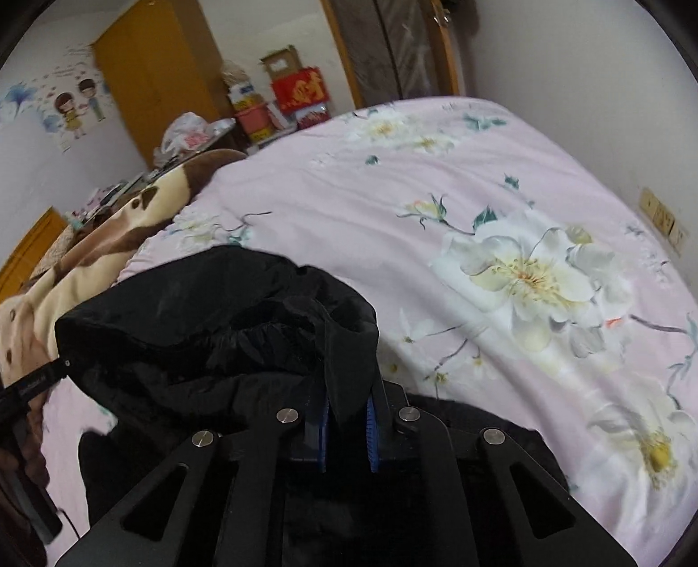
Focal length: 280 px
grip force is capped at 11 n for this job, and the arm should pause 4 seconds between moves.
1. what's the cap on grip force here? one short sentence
the grip force is capped at 11 n.
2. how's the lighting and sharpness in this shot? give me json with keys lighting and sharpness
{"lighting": "dim indoor", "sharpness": "slightly soft"}
3. From where this photo was taken, how far away is the spot at pixel (542,216)?
24.2 cm
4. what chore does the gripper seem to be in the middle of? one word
folding
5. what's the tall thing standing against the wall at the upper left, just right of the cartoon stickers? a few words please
a wooden wardrobe or cabinet
